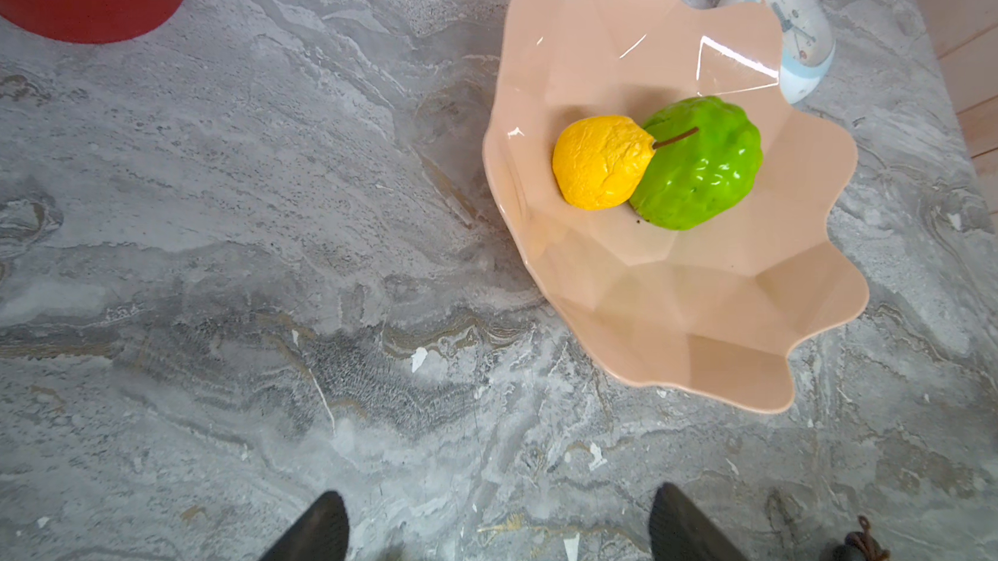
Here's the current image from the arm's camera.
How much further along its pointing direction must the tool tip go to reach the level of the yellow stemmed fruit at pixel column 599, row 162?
6.3 inches
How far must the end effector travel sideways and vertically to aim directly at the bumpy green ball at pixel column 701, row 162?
right 4.5 inches, up 1.7 inches
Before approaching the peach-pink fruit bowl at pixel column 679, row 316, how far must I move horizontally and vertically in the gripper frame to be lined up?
right 4.6 inches, down 1.7 inches
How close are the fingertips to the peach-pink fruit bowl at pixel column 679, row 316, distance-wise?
7.7 inches
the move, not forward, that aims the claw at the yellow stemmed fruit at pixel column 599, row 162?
right 2.3 inches, up 1.8 inches
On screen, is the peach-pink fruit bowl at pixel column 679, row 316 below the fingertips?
no
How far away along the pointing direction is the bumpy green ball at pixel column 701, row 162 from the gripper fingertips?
6.4 inches
